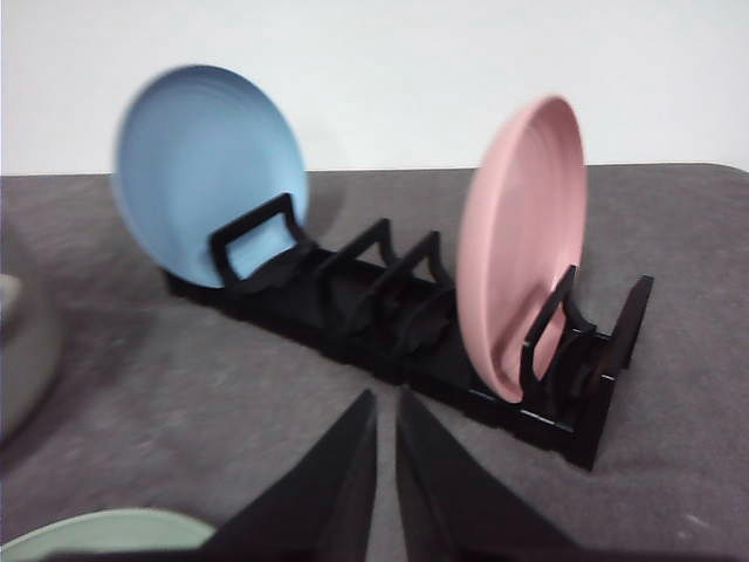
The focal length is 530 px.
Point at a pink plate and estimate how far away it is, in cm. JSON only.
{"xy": [523, 213], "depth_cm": 38.8}
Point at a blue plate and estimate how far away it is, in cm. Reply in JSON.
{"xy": [206, 146], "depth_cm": 49.3}
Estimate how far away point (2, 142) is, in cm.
76.4
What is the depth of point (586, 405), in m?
0.319
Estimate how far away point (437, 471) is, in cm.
7.7
